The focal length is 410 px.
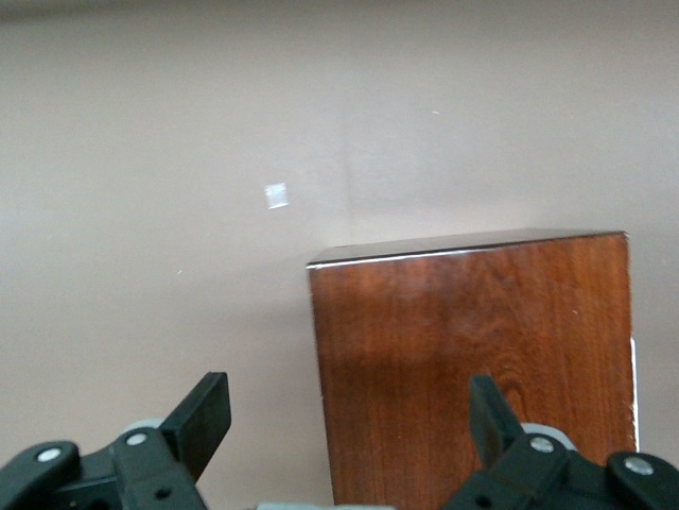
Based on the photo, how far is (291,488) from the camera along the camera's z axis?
22.36 inches

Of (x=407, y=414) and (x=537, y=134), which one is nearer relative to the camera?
(x=407, y=414)

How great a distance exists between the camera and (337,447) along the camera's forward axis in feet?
1.139

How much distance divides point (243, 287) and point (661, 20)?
2.029 feet

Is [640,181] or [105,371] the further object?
[105,371]

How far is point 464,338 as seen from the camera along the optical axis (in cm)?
33.5

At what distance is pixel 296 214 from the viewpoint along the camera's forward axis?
53.8 centimetres

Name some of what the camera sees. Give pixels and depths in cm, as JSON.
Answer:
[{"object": "desk", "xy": [159, 159], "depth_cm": 53.8}, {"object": "mahogany box", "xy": [472, 356], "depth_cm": 33.6}]

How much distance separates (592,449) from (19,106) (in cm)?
75.7

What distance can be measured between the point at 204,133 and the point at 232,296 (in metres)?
0.217

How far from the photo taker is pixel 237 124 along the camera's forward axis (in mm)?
530

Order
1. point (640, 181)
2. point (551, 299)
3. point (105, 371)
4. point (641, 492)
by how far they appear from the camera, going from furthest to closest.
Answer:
point (105, 371) → point (640, 181) → point (551, 299) → point (641, 492)

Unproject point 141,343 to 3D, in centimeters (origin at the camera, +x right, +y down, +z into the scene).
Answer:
(-27.6, 11.5, 56.0)

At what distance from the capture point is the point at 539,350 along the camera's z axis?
1.094 ft

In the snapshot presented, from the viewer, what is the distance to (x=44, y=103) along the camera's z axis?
1.764 ft

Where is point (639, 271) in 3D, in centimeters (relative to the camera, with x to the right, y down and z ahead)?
(38.3, 1.5, 52.6)

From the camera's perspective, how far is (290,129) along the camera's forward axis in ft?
1.734

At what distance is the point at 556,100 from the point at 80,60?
615mm
